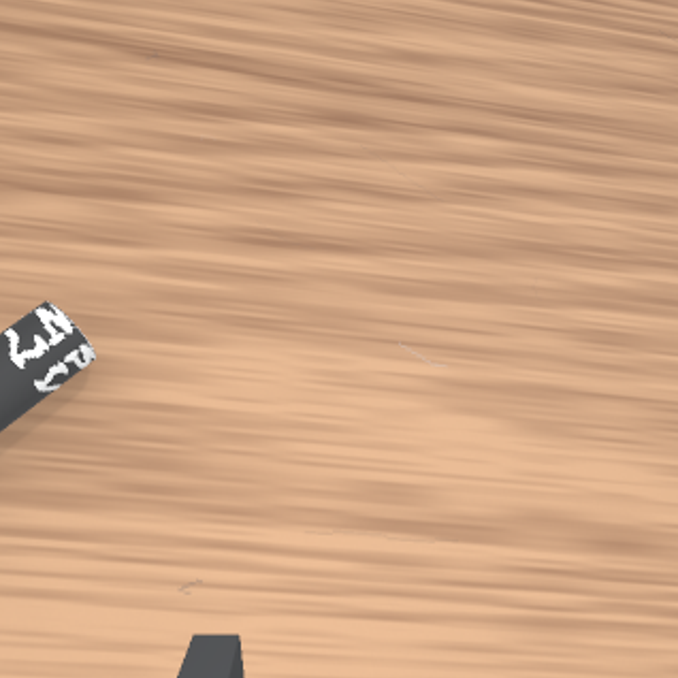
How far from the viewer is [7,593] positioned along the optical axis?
0.450 feet

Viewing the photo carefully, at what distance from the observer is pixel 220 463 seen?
0.152 metres

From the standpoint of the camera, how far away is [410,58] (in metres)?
0.209

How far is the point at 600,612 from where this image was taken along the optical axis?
14.4 cm

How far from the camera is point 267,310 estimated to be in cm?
17.0

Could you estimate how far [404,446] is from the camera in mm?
157

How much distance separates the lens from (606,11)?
225 mm

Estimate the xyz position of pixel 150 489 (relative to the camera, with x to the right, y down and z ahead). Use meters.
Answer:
(-0.037, 0.030, 0.149)

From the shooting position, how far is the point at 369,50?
0.685 feet

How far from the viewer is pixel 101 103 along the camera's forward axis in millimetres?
192
